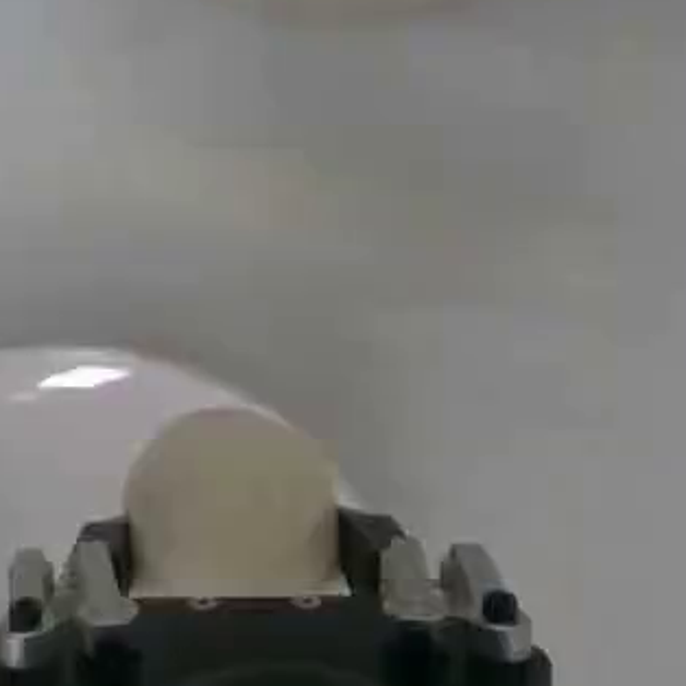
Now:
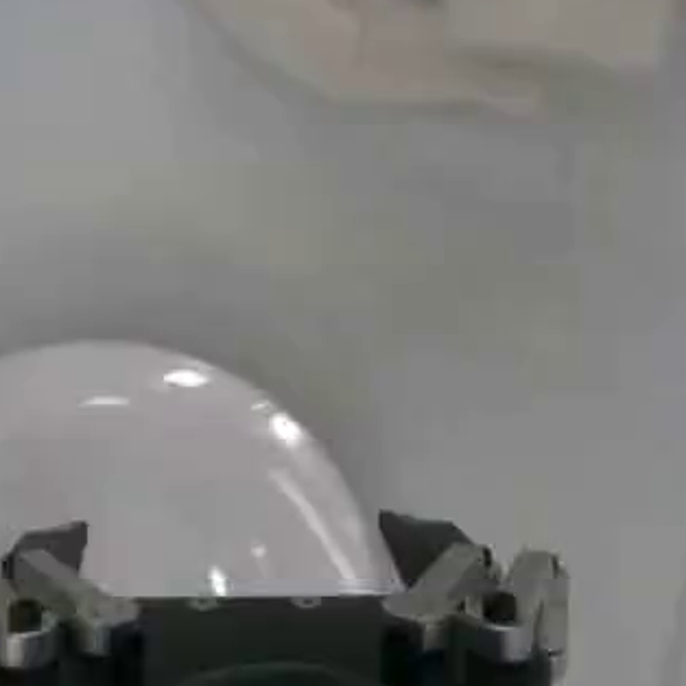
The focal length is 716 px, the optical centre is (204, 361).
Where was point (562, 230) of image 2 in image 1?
[577, 142]
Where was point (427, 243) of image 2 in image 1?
[414, 176]
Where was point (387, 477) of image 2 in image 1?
[401, 472]
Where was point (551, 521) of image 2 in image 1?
[606, 500]
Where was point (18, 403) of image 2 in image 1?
out of view
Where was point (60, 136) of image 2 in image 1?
out of view
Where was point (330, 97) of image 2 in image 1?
[273, 4]
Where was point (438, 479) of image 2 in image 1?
[463, 467]
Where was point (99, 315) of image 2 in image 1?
[11, 313]
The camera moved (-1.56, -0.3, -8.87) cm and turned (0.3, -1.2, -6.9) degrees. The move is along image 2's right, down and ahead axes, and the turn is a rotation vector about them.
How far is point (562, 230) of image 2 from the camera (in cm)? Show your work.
In image 1: (577, 142)
Lens distortion: small
Without the rotation = (577, 142) rotated by (-0.3, 1.2, 6.9) degrees = (619, 191)
Parallax in x = 619 - 562 = 57 px
Pixels from centre = 619 - 204 = 415 px
Depth = (focal length * move right - pixels from centre * move ahead) / parallax = (716 * (-1.56) - 415 * (-8.87)) / 57 = (-1116.96 - (-3681.05)) / 57 = 2564.09 / 57 = 45.0 cm
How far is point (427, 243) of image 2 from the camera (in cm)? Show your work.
In image 1: (414, 176)
Lens distortion: small
Without the rotation = (414, 176) rotated by (-0.3, 1.2, 6.9) degrees = (451, 206)
Parallax in y = 206 - 243 = -37 px
Pixels from centre = 206 - 361 = -155 px
Depth = (focal length * move down - pixels from centre * move ahead) / parallax = (716 * (-0.3) - (-155) * (-8.87)) / (-37) = (-214.8 - 1374.85) / (-37) = -1589.65 / (-37) = 43.0 cm
